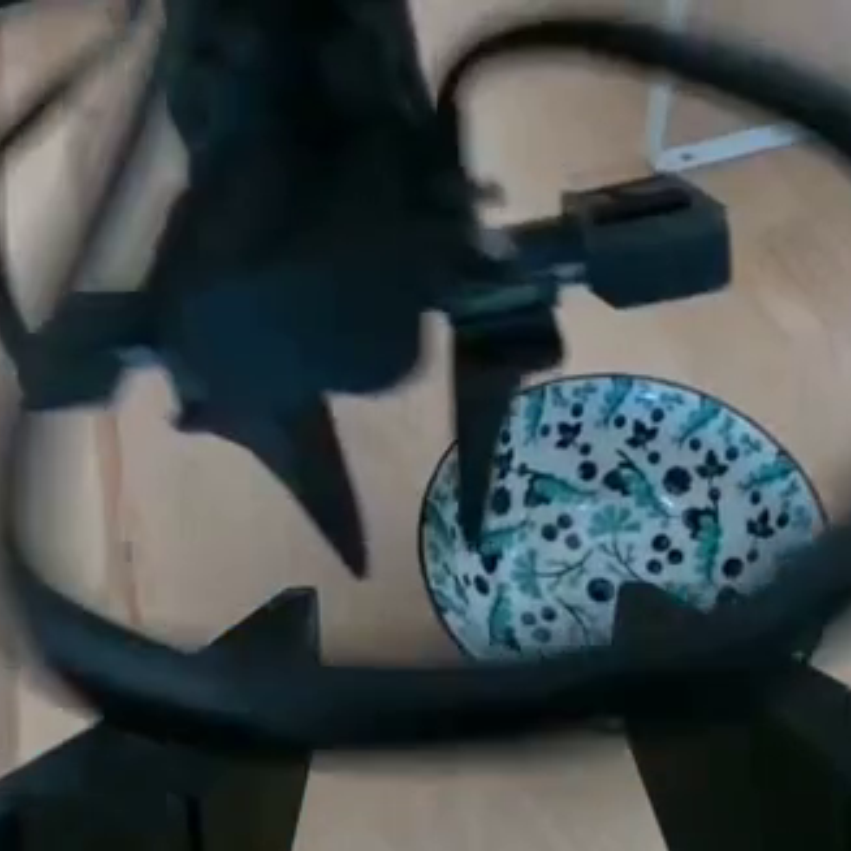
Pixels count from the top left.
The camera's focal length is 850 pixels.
how far in front of the tool tip is the patterned bowl located at (649, 490), along the approach
Use inches. 7.1
lateral offset of the patterned bowl located at (649, 490) from the gripper fingers, in inches? Positive means right. +3.3
